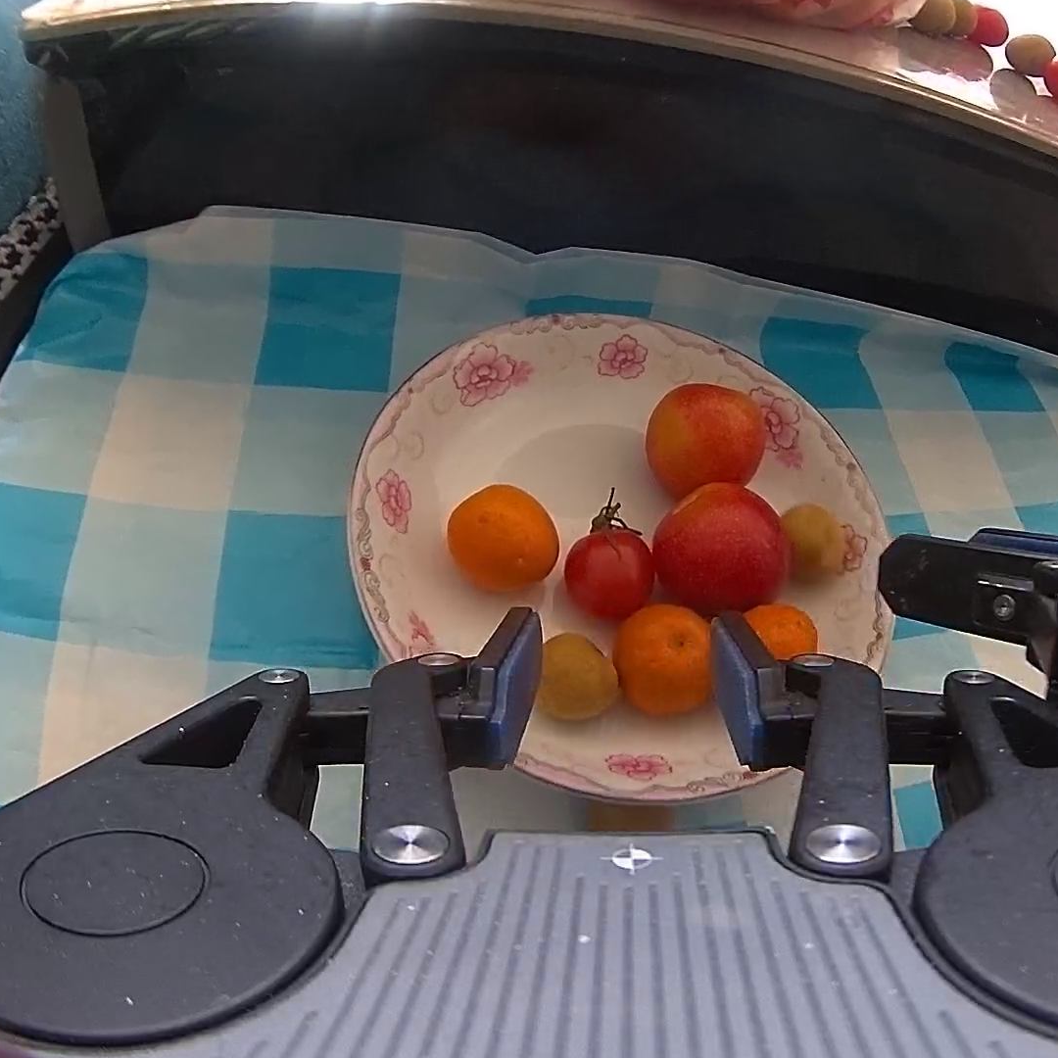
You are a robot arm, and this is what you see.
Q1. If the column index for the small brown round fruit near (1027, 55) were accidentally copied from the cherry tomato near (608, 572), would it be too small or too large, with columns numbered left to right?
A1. too small

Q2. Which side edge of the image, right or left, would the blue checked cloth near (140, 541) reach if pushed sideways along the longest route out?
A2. right

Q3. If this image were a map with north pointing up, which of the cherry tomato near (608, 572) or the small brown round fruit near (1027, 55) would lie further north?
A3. the small brown round fruit

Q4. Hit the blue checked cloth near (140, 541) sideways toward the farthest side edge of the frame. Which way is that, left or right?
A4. right

